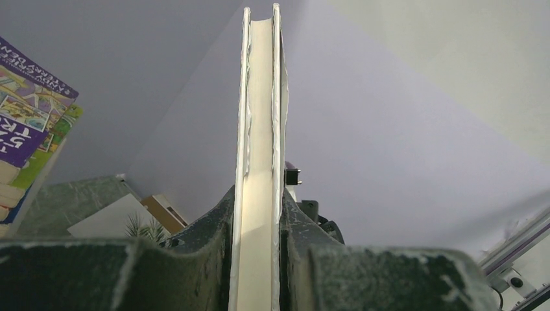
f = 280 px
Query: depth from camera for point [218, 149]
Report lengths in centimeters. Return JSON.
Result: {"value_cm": 92.4}
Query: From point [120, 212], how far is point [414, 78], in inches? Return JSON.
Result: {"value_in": 34.3}
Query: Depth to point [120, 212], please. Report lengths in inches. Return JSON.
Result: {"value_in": 29.4}
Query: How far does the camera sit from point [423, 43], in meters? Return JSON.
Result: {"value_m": 0.786}
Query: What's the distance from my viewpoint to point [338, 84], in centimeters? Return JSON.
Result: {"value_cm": 80.3}
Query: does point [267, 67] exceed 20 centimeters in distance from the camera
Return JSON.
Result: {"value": false}
